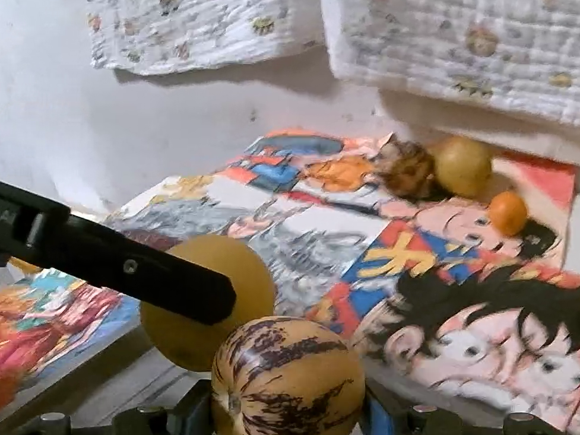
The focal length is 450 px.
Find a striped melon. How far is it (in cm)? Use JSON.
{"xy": [287, 381], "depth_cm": 10.8}
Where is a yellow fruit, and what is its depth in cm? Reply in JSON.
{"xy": [462, 162], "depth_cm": 35.5}
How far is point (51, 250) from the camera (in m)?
0.116
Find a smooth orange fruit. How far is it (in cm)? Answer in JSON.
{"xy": [508, 213], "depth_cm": 30.8}
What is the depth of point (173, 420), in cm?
9.9
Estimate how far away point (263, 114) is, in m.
0.568
